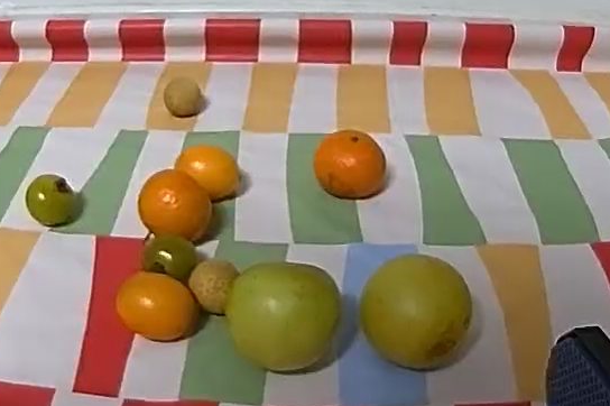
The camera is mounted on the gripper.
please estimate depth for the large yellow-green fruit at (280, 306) About 27.8 centimetres.
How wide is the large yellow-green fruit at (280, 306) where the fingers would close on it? About 4.7 centimetres.
